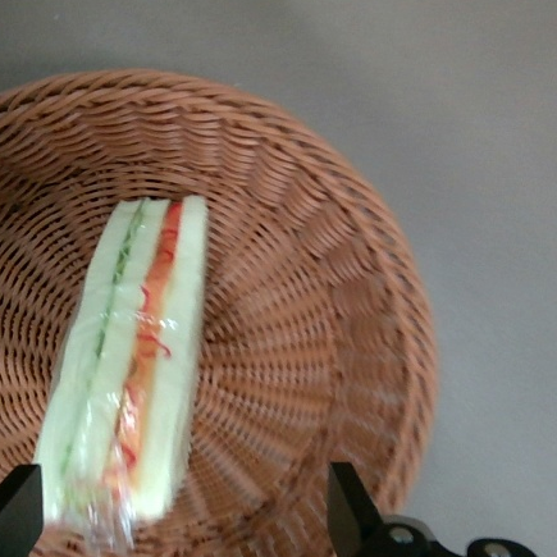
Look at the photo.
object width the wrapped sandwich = 0.060 metres
